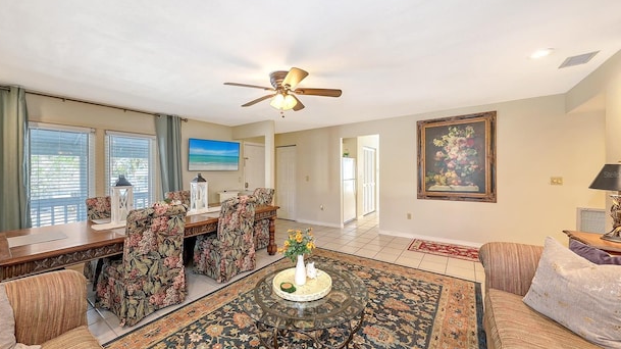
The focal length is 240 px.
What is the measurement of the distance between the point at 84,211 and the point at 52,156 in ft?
2.84

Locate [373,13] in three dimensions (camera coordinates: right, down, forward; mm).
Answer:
(420, -1064, 1585)

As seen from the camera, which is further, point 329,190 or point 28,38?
point 329,190

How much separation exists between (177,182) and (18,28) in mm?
3014

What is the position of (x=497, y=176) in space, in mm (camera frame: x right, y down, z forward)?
(2938, 26, 3756)

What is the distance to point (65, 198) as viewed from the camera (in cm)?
339

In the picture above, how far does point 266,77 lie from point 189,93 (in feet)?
4.28

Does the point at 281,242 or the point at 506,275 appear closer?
the point at 506,275

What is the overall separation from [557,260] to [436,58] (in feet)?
5.94

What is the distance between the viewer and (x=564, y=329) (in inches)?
50.1

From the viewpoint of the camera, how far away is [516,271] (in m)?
1.66

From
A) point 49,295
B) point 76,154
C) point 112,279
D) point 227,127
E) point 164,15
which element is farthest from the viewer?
point 227,127

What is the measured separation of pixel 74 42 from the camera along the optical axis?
6.37ft

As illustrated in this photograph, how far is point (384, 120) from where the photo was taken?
188 inches

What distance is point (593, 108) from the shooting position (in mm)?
3071

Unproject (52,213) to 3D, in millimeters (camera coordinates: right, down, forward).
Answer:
(-3537, 540, 3288)

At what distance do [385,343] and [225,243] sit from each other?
1.84 meters

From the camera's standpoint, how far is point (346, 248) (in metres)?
3.97

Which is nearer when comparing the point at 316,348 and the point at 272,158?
the point at 316,348

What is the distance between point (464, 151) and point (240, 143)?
15.1 ft

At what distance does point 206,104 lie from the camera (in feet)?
12.3

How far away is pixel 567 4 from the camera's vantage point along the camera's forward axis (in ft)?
5.01

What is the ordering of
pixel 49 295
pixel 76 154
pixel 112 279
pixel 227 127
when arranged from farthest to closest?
pixel 227 127 > pixel 76 154 > pixel 112 279 > pixel 49 295
